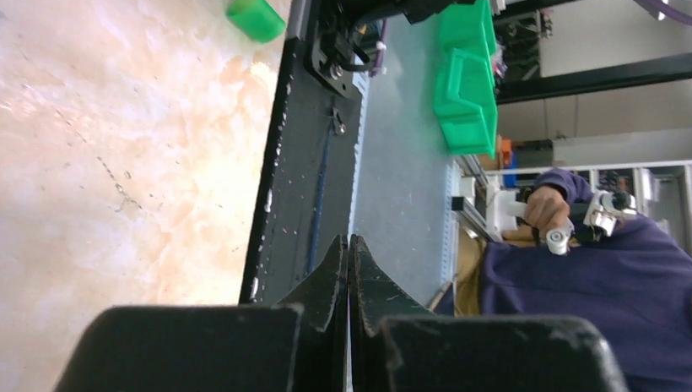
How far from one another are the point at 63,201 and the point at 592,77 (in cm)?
496.2

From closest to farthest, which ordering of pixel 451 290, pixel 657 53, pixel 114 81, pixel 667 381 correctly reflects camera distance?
pixel 114 81 → pixel 451 290 → pixel 667 381 → pixel 657 53

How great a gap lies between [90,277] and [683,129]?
5.04 metres

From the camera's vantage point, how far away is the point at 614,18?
4.21m

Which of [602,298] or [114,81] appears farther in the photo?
[602,298]

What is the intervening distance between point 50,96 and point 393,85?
395 mm

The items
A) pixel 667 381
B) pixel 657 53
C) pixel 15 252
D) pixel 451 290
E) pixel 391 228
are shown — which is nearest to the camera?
pixel 15 252

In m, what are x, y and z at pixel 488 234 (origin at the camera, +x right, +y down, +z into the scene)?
(0.393, 0.106, 1.002)

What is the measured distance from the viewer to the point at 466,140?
68.3cm

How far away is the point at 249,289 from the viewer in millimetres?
259

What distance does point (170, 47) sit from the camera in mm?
208

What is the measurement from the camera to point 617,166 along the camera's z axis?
3531 millimetres

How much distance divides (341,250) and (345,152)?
0.845 ft

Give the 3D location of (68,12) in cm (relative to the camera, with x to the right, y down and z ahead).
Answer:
(-12.5, -8.3, 16.4)

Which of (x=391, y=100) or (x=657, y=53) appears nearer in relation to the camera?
(x=391, y=100)

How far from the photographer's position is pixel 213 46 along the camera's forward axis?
23.5 cm

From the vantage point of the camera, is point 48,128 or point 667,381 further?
point 667,381

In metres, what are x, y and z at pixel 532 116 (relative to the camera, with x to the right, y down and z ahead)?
(2.333, -1.000, 4.529)

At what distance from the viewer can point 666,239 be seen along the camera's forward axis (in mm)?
923

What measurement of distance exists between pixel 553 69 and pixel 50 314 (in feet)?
17.32

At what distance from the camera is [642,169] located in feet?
10.92

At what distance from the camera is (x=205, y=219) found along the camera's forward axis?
0.23 m

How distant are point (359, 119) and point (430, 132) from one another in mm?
263
